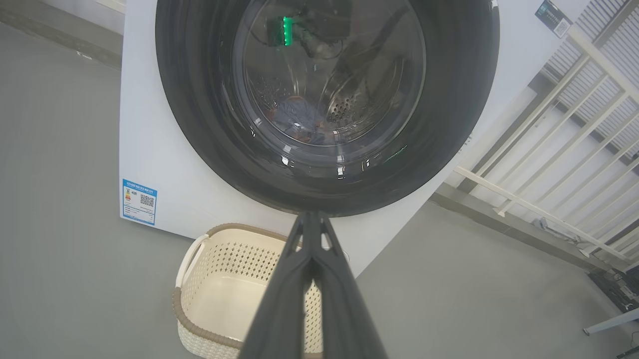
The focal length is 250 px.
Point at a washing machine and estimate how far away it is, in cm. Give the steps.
Pixel: (245, 141)
Endpoints: (120, 138), (477, 138)
Apparent size = 477 - 120 = 357 px
Physical size ≈ 64.1 cm
Distance = focal length · physical size / apparent size = 250 · 64.1 / 357 = 44.9 cm
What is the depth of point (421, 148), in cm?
41.9
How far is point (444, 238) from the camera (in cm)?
121.5
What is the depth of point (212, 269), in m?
0.538
